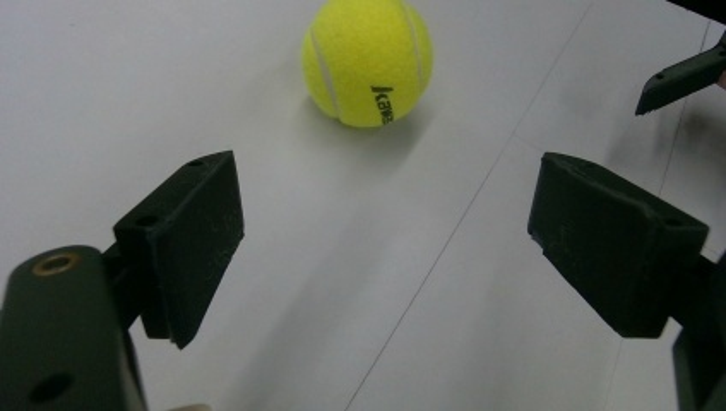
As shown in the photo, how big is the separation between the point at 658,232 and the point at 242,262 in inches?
5.73

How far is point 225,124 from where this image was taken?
20.0 cm

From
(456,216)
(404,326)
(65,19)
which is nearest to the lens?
(404,326)

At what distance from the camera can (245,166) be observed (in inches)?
7.40

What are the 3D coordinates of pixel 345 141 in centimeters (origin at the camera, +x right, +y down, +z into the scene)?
(-0.9, -3.5, 20.5)

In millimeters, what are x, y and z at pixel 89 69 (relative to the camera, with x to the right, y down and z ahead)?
(-152, -76, 206)

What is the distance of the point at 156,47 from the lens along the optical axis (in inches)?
8.72

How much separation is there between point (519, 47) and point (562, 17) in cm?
6.5

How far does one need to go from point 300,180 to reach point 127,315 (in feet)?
0.410

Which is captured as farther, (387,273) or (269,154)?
(269,154)

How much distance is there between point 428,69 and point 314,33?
0.058 metres

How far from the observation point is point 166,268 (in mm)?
70

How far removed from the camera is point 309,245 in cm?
17.1

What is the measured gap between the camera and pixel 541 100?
247mm

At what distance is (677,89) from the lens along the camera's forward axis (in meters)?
0.199

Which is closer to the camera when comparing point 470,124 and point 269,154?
point 269,154

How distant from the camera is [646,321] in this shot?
0.237ft

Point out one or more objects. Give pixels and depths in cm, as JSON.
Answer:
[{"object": "ball", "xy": [368, 59], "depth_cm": 16.4}]
